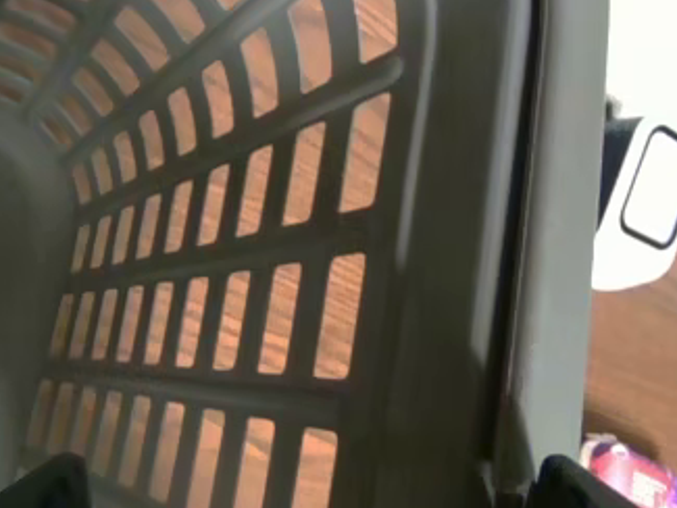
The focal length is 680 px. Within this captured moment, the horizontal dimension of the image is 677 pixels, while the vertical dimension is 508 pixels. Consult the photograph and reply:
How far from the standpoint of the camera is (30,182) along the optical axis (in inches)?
11.43

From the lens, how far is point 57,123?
27.3cm

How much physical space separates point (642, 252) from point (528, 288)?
1.494 feet

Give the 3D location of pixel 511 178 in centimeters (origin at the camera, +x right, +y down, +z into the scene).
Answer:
(2.5, -1.1, 10.2)

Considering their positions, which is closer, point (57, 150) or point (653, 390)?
point (57, 150)

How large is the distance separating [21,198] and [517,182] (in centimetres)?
25.1

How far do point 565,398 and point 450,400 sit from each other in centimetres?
1.6

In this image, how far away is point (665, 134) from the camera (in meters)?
0.508

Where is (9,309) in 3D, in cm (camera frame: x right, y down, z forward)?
(-14.2, 2.4, 28.4)

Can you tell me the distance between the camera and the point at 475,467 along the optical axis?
0.093 meters

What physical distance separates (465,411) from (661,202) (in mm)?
475

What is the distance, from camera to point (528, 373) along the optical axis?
95 millimetres

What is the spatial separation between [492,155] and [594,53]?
0.028 meters

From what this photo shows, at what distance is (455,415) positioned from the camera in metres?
0.096

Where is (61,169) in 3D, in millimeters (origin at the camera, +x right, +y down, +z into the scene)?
(-121, -37, 289)

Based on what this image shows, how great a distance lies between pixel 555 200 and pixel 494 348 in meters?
0.024

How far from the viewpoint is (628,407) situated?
1.912 ft

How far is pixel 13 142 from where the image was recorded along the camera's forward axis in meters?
0.289

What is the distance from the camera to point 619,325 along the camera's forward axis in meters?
0.590
